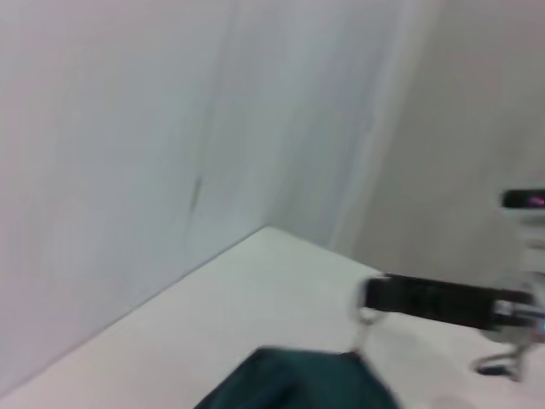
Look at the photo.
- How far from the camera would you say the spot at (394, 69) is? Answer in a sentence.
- Measured from the camera, the spot at (394, 69) is 51.8 in away.
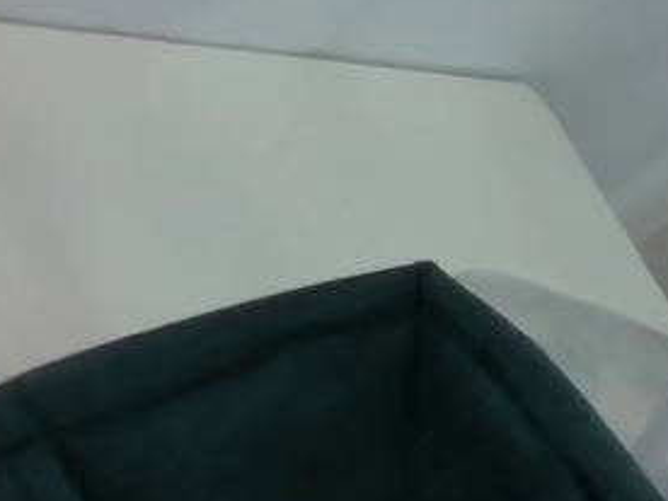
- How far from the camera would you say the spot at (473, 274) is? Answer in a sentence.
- Measured from the camera, the spot at (473, 274) is 26.9 in away.
